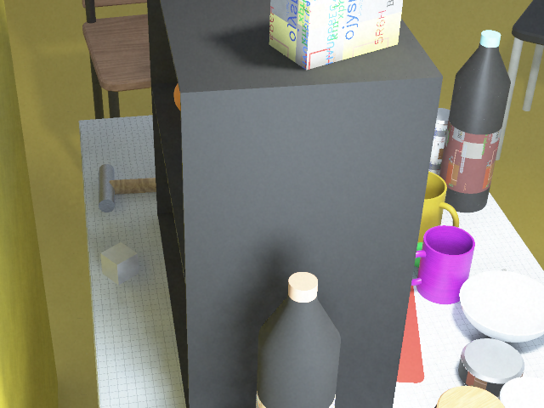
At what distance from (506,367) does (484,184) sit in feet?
1.359

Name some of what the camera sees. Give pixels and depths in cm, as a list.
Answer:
- bottle [475, 126]: 150.3 cm
- block [119, 263]: 139.6 cm

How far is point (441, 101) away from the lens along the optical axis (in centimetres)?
338.5

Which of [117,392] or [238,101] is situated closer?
[238,101]

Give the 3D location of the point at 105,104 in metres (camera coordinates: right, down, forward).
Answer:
(-0.585, -0.352, 3.292)

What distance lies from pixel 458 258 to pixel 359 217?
379mm

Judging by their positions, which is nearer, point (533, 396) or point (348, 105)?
point (348, 105)

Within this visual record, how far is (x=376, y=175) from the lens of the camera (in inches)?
39.13

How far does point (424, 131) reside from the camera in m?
0.973

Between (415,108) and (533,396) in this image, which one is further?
(533,396)

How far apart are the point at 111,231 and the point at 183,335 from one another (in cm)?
28.1

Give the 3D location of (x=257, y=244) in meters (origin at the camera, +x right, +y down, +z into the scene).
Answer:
(-0.015, 0.044, 1.018)

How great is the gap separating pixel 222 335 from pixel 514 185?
2.046m

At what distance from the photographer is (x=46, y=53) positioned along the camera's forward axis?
3.604 metres

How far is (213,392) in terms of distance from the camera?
1136 millimetres

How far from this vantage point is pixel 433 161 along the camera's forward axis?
163.1 centimetres

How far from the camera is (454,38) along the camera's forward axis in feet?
12.558

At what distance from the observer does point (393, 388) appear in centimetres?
119.7
